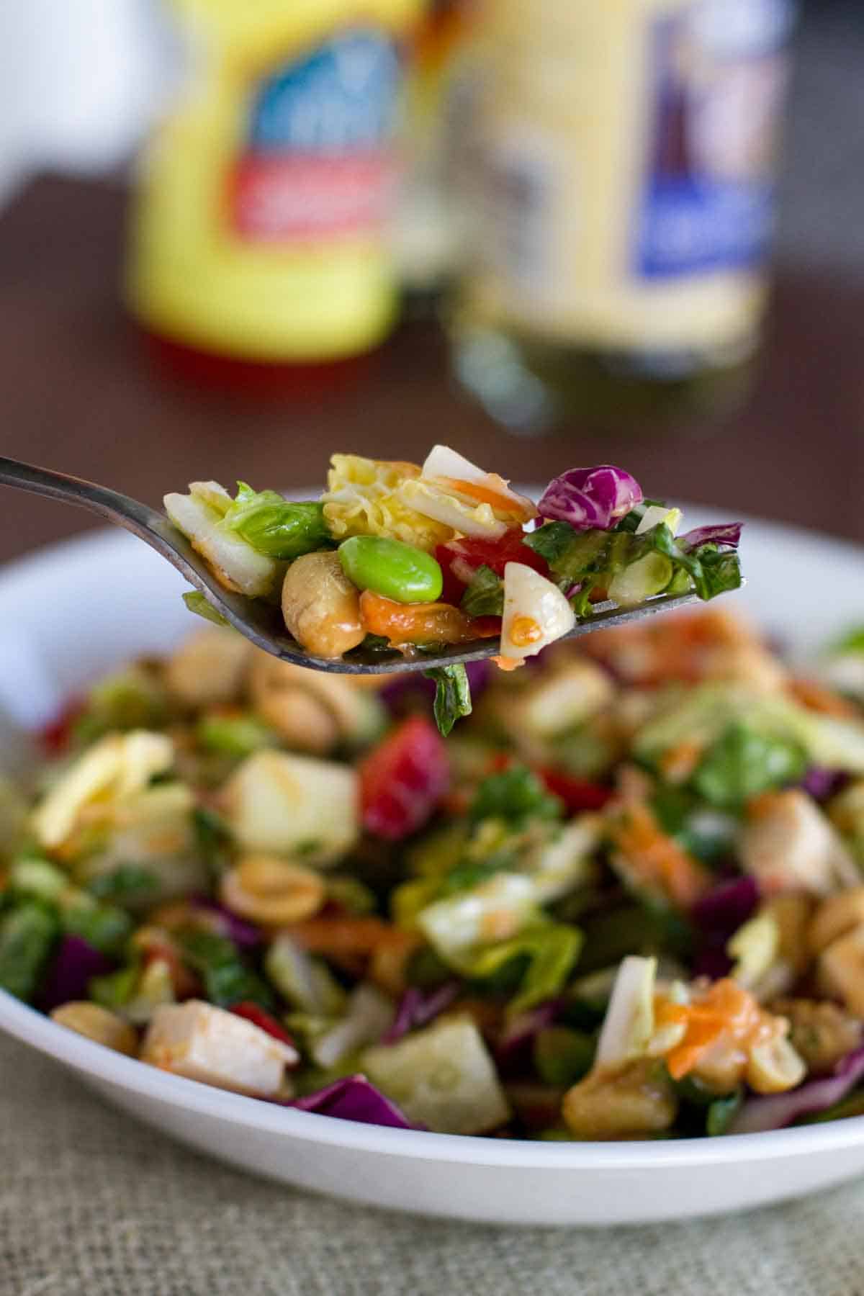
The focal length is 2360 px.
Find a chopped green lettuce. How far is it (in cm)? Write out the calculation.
Pixel: (631, 563)
Endpoints: (525, 542), (740, 573)
Span in the image = √((740 - 525)² + (573 - 542)²) = 217 px
True span ≈ 2.8 cm
Distance from the camera = focal length × true span / span in the image = 2360 × 2.8 / 217 = 30.5 cm
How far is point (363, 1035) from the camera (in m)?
0.36
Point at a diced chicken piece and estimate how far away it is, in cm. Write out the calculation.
Pixel: (217, 1049)
Endpoints: (147, 1028), (294, 1064)
Span in the image = √((294 - 147)² + (1064 - 1028)²) = 151 px
True span ≈ 2.1 cm
Distance from the camera = focal length × true span / span in the image = 2360 × 2.1 / 151 = 32.8 cm
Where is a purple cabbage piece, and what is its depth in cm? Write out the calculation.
Pixel: (354, 1103)
Endpoints: (288, 1103), (417, 1127)
Span in the image = √((417 - 288)² + (1127 - 1103)²) = 131 px
True span ≈ 1.8 cm
Distance from the camera = focal length × true span / span in the image = 2360 × 1.8 / 131 = 32.4 cm
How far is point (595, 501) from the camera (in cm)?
30.4
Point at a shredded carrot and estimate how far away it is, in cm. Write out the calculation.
Pixel: (710, 1024)
Endpoints: (666, 1055), (754, 999)
Span in the image = √((754 - 666)² + (1055 - 999)²) = 104 px
True span ≈ 1.5 cm
Distance from the camera = focal length × true span / span in the image = 2360 × 1.5 / 104 = 34.0 cm
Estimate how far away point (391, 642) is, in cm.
31.2
